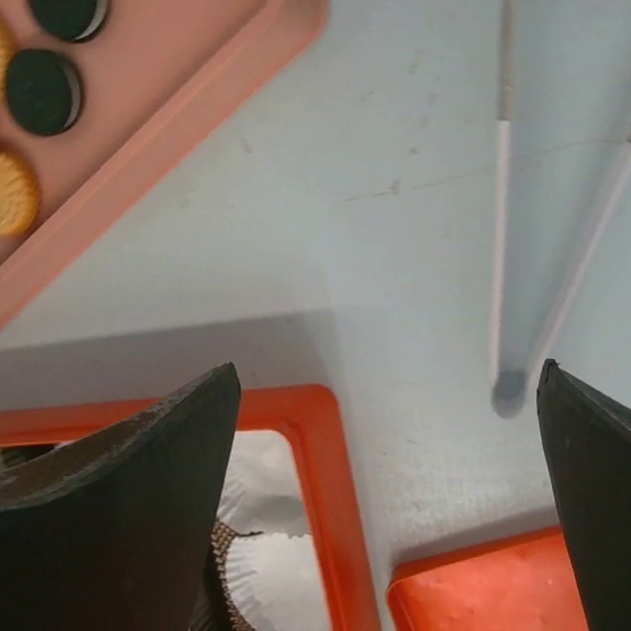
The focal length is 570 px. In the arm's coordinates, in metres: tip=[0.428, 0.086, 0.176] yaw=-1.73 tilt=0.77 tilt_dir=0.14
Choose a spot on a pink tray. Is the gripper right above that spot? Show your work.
Pink tray: at (180, 58)
Going straight down, the gripper lands at: (470, 298)
Error right in the picture ≈ -0.156 m
Error up in the picture ≈ 0.127 m
Picture right, in the arm's axes = (cos(yaw), sin(yaw)) = (cos(-1.73), sin(-1.73)) = (-0.159, -0.987)
Picture up, in the arm's axes = (-sin(yaw), cos(yaw)) = (0.987, -0.159)
Move = error right × picture right + error up × picture up = -0.156 × (-0.159, -0.987) + 0.127 × (0.987, -0.159) = (0.150, 0.134) m
Target = tip + move = (0.428, 0.086) + (0.150, 0.134) = (0.578, 0.220) m
Length of the move = √(0.150² + 0.134²) = 0.201 m
Lined up (within 0.02 m)? 0.201 ≥ 0.02, so no
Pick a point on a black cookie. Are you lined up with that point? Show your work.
Black cookie: at (41, 75)
Going straight down, the gripper lands at: (470, 298)
Error right in the picture ≈ -0.237 m
Error up in the picture ≈ 0.120 m
Picture right, in the arm's axes = (cos(yaw), sin(yaw)) = (cos(-1.73), sin(-1.73)) = (-0.159, -0.987)
Picture up, in the arm's axes = (-sin(yaw), cos(yaw)) = (0.987, -0.159)
Move = error right × picture right + error up × picture up = -0.237 × (-0.159, -0.987) + 0.120 × (0.987, -0.159) = (0.156, 0.215) m
Target = tip + move = (0.428, 0.086) + (0.156, 0.215) = (0.584, 0.301) m
Length of the move = √(0.156² + 0.215²) = 0.266 m
Lined up (within 0.02 m)? 0.266 ≥ 0.02, so no
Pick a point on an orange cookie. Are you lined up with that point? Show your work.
Orange cookie: at (3, 187)
Going straight down, the gripper lands at: (470, 298)
Error right in the picture ≈ -0.275 m
Error up in the picture ≈ 0.060 m
Picture right, in the arm's axes = (cos(yaw), sin(yaw)) = (cos(-1.73), sin(-1.73)) = (-0.159, -0.987)
Picture up, in the arm's axes = (-sin(yaw), cos(yaw)) = (0.987, -0.159)
Move = error right × picture right + error up × picture up = -0.275 × (-0.159, -0.987) + 0.060 × (0.987, -0.159) = (0.103, 0.262) m
Target = tip + move = (0.428, 0.086) + (0.103, 0.262) = (0.531, 0.348) m
Length of the move = √(0.103² + 0.262²) = 0.282 m
Lined up (within 0.02 m)? 0.282 ≥ 0.02, so no
